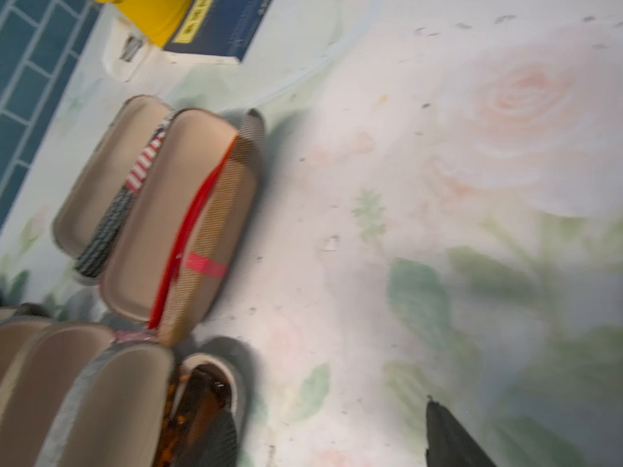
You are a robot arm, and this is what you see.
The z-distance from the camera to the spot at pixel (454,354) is 0.154 metres.
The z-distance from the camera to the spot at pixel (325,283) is 0.201 metres.
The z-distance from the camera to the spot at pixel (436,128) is 0.198 metres.
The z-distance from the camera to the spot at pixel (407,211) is 0.190 metres.
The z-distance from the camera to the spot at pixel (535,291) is 0.145 metres.
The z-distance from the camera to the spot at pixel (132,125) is 0.301 metres.
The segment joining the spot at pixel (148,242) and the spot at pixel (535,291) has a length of 0.242 metres.
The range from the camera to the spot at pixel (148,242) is 0.227 metres.
